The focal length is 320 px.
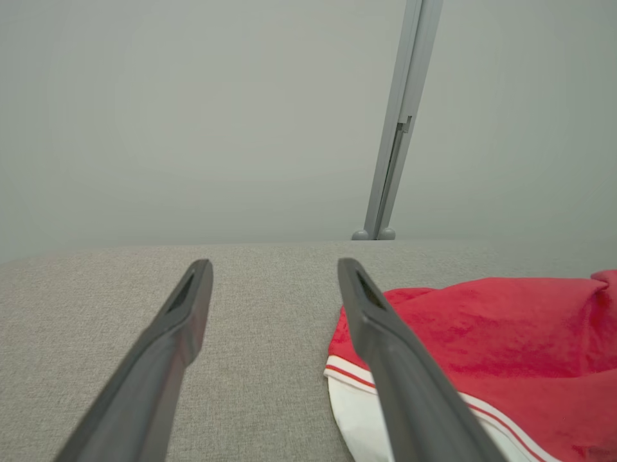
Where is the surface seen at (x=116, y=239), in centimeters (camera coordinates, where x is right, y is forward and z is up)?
(-43.2, 67.3, -1.8)

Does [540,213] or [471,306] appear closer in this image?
[471,306]

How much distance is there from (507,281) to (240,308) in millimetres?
244

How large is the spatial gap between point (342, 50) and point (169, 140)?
1.222ft

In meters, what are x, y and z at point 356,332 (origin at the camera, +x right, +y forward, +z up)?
(0.013, 0.085, -0.027)

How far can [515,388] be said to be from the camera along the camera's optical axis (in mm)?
216

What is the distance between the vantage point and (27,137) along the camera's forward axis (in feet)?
1.820

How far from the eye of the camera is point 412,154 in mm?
724

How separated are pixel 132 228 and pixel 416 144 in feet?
2.150

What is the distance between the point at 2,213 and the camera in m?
0.604

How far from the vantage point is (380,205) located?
766 millimetres

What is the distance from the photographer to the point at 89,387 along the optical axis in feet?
0.678

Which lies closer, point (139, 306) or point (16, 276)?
point (139, 306)

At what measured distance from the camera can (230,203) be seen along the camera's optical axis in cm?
68.8

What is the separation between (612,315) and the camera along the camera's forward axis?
0.783 feet

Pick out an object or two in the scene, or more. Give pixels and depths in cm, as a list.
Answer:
- garment (514,346): 23.8 cm

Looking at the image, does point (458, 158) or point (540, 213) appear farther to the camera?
point (540, 213)

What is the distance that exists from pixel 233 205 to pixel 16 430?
21.67 inches
